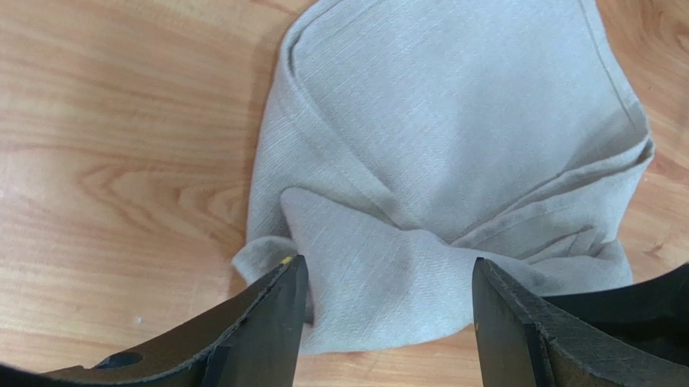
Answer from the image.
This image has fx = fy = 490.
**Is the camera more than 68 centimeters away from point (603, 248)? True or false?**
false

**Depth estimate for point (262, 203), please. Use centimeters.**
20.1 centimeters

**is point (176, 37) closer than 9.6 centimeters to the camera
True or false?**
false

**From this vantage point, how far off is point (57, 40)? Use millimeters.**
168 millimeters

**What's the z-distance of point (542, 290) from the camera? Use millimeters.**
245 millimeters

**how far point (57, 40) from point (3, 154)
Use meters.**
0.041 meters

